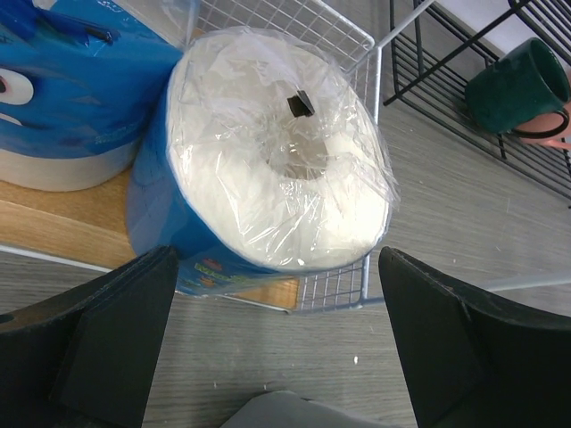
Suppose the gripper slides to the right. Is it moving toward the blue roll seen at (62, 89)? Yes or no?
no

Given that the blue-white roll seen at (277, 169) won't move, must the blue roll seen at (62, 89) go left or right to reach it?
right

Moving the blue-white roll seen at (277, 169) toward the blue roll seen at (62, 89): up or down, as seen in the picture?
up

